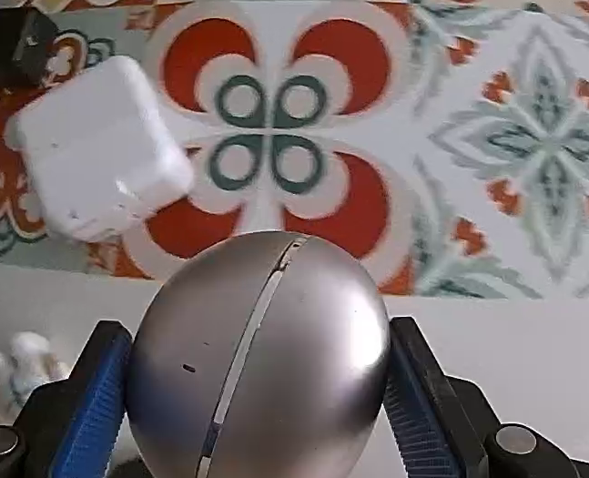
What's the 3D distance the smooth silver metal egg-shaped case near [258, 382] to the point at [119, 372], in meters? 0.029
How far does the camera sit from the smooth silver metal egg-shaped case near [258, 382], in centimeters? 9.7
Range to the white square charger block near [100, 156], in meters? 0.149
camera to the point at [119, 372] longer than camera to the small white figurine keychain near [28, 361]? no
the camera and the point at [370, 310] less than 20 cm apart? yes
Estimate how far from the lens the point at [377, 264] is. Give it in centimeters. 16.6
